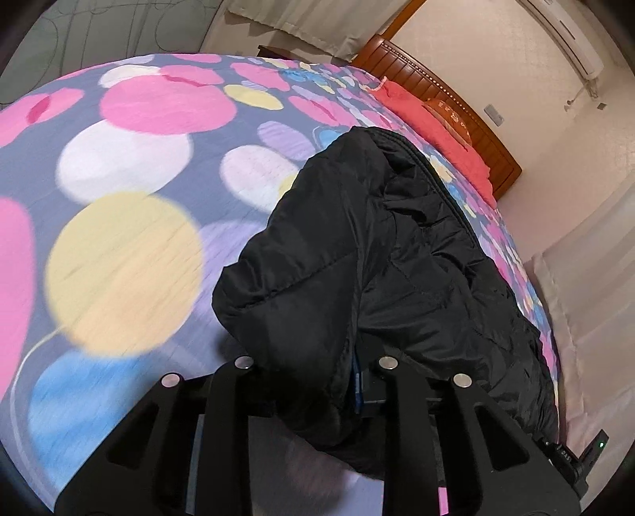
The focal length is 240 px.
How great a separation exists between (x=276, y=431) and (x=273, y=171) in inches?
8.38

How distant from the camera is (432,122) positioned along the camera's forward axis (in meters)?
1.07

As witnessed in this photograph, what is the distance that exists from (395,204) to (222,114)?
21.7 cm

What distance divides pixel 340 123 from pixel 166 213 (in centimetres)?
42.5

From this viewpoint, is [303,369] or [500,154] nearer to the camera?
[303,369]

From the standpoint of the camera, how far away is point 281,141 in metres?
0.26

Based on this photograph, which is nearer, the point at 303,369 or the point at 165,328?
the point at 303,369

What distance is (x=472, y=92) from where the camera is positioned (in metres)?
1.16

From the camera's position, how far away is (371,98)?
977 millimetres

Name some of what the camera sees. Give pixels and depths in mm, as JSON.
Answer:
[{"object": "black padded jacket", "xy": [397, 258], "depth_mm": 193}, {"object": "red pillow", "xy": [433, 123], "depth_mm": 1067}, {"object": "dotted cover", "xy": [127, 199], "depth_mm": 124}]

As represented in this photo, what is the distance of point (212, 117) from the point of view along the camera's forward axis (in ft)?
0.72

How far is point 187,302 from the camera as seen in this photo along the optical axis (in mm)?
121

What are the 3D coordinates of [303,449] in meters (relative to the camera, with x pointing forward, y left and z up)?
(0.107, 0.008, -0.110)

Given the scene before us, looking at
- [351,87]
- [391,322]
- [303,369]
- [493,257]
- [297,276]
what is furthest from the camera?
[351,87]

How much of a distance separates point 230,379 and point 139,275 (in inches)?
3.48

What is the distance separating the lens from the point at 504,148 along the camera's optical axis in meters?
1.27

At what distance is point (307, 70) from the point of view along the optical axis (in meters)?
0.67

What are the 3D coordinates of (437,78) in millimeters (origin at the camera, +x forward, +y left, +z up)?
(1191, -824, 1221)
